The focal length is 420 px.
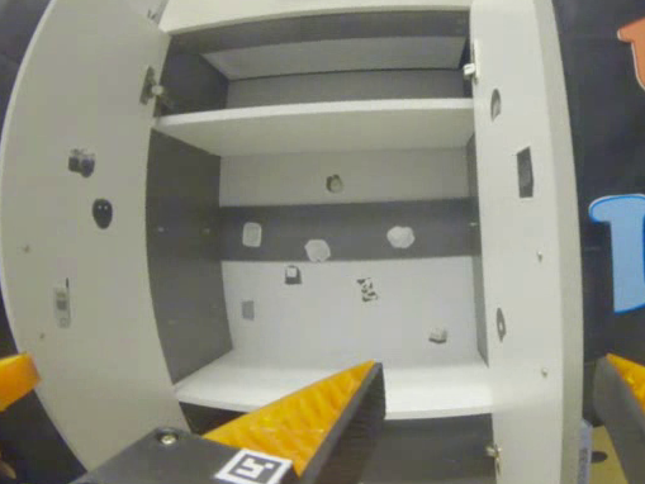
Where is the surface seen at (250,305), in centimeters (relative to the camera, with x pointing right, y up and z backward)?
(-16.3, -15.4, -86.6)

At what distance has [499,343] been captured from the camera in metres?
0.408

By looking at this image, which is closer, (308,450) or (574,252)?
(308,450)

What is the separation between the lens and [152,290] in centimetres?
60.4

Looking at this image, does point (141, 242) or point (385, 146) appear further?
point (385, 146)

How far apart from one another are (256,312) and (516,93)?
2.369 feet

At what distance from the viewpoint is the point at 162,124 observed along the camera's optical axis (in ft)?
1.977

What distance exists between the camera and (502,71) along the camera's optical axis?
1.067 ft

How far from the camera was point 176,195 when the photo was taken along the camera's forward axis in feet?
2.297

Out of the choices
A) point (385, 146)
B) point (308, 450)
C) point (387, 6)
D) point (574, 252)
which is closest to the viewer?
point (308, 450)

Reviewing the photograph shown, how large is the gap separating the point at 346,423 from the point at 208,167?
775 mm

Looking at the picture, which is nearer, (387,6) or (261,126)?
(387,6)

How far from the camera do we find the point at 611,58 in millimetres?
751

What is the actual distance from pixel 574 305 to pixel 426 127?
18.94 inches

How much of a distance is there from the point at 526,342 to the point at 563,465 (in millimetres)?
127

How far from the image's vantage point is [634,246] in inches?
29.96

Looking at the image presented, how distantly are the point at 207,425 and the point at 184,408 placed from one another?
0.269ft

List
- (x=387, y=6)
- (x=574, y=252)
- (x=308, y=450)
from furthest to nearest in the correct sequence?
(x=387, y=6)
(x=574, y=252)
(x=308, y=450)

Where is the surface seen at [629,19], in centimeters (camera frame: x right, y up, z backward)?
(78.5, 70.7, -71.9)

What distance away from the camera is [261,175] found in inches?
33.44

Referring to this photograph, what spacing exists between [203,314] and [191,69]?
0.509 meters

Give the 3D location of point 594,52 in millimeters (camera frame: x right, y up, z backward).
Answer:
(665, 563, -765)

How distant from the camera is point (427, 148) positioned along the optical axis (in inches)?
30.88
